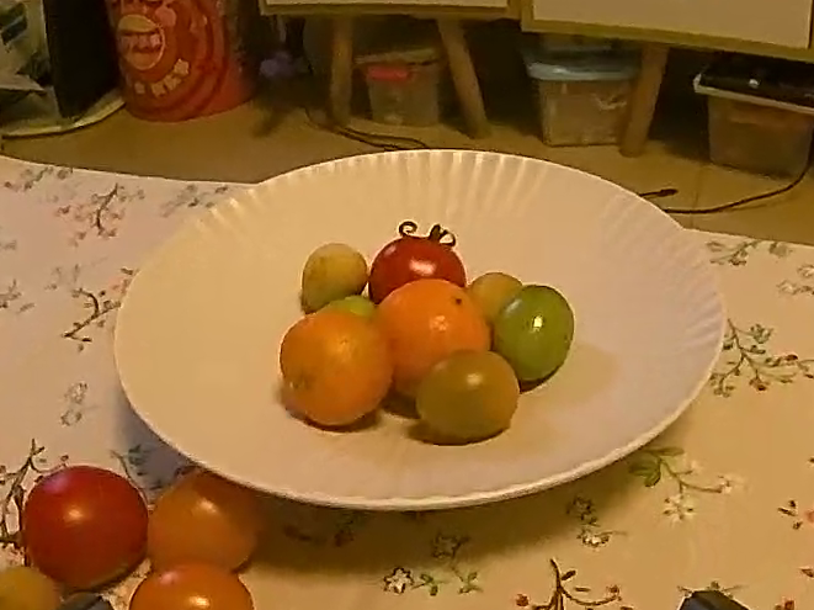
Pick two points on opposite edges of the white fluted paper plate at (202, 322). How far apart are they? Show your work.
True size ≈ 20.3 cm
Opposite edges: (114, 349), (722, 311)
Apparent size = √((722 − 114)² + (349 − 311)²) = 609 px
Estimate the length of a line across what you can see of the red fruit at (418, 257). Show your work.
True size ≈ 3.1 cm
Opposite edges: (371, 266), (455, 251)
Apparent size = √((455 − 371)² + (266 − 251)²) = 85 px
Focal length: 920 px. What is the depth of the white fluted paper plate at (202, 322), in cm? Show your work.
Depth = focal length × true size / apparent size = 920 × 20.3 / 609 = 30.7 cm
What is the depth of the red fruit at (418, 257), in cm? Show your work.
Depth = focal length × true size / apparent size = 920 × 3.1 / 85 = 33.6 cm
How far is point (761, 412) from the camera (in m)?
0.304
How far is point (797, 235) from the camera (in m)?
1.006
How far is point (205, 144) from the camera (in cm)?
134.5
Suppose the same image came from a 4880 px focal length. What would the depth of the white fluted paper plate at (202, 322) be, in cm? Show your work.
Depth = focal length × true size / apparent size = 4880 × 20.3 / 609 = 162.7 cm
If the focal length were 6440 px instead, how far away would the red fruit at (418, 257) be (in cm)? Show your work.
Depth = focal length × true size / apparent size = 6440 × 3.1 / 85 = 234.9 cm
